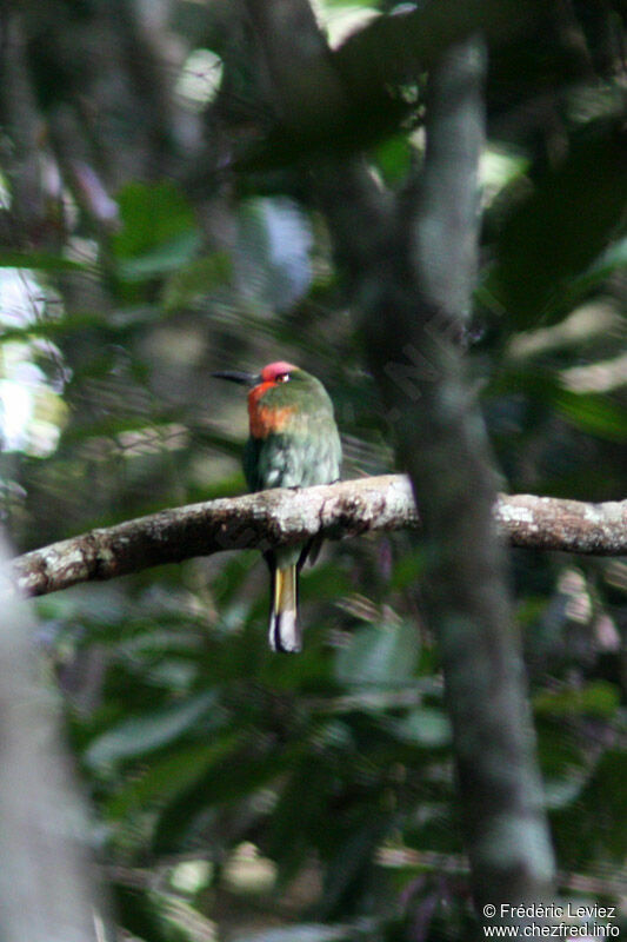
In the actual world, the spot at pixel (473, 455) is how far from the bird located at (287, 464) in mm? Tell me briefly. ~788 millimeters
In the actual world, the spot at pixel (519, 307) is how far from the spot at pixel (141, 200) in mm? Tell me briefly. ~380 millimeters
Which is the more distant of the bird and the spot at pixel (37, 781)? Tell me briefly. The bird is further.
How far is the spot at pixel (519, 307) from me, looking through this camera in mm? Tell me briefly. Looks like 557 millimeters.
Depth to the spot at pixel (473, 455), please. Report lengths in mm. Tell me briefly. It's about 620 millimeters away.
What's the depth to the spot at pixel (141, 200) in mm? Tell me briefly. Approximately 887 millimeters.
